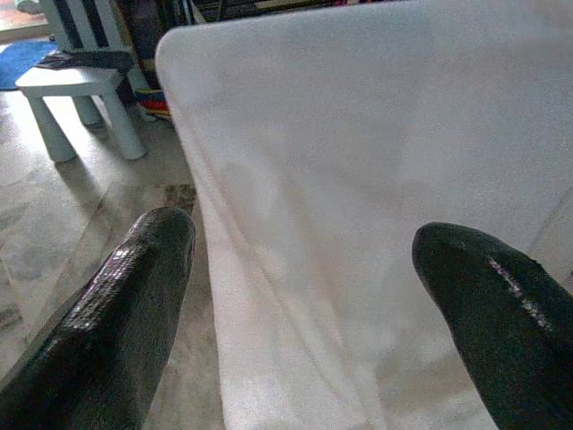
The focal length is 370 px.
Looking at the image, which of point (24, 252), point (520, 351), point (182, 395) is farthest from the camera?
point (24, 252)

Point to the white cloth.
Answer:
(357,180)

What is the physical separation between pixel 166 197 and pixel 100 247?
8.83 inches

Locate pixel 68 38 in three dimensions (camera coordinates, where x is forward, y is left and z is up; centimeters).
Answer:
(113.7, 70.4, 56.0)

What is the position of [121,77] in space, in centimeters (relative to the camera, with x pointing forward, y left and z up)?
(109.1, 51.5, 42.0)

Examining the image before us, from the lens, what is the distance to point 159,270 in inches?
2.87

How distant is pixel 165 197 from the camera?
1.071 m

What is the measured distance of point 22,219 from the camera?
103.8cm

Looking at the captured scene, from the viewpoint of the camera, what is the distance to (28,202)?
1.086 meters

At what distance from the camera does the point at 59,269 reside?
36.12 inches

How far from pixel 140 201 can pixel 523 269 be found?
1.112 metres

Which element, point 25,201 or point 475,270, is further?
point 25,201

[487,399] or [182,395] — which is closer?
[487,399]

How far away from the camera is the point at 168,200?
1.062 meters

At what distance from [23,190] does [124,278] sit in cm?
133.3

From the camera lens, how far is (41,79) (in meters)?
1.032

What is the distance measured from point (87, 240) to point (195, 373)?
49.7 centimetres

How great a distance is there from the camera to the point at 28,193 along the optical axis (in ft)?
3.653
